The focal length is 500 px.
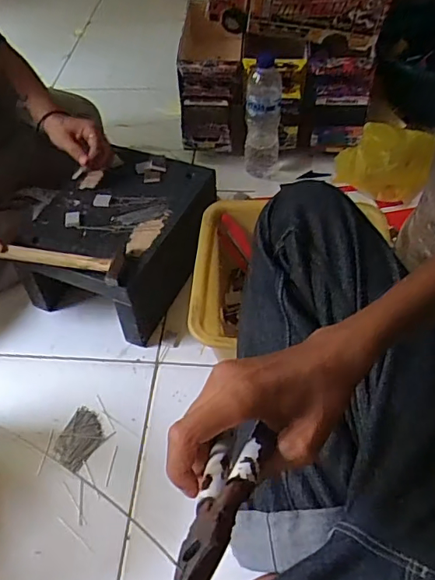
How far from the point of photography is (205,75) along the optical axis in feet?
3.165

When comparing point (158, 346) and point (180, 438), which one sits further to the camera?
point (158, 346)

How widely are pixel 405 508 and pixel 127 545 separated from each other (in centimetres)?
31.7

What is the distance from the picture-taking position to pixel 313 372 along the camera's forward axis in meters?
0.336

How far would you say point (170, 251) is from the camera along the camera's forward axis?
0.742 m

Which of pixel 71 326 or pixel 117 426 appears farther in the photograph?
pixel 71 326

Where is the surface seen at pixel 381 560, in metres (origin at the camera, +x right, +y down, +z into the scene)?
(0.144, 0.238, 0.438)

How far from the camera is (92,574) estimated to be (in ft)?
1.832

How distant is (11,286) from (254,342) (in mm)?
435

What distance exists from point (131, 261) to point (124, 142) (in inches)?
20.41

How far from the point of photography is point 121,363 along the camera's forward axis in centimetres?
73.1

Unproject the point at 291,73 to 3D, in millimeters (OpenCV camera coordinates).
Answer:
(136, -398, 939)

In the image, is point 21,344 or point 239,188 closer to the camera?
point 21,344

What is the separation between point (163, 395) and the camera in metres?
0.698

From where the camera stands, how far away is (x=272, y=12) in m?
0.937

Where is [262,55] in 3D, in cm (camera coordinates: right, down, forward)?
(8.2, -42.6, 92.9)

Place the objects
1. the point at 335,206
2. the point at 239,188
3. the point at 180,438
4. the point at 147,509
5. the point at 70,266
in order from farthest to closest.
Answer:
the point at 239,188 → the point at 70,266 → the point at 147,509 → the point at 335,206 → the point at 180,438

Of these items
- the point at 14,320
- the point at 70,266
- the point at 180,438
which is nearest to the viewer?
the point at 180,438

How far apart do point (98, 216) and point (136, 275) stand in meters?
0.115

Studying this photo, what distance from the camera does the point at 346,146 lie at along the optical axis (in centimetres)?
98.9

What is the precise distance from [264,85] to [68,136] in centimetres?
36.9

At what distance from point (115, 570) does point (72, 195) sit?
1.701 feet

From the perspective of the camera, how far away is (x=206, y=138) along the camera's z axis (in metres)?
1.010
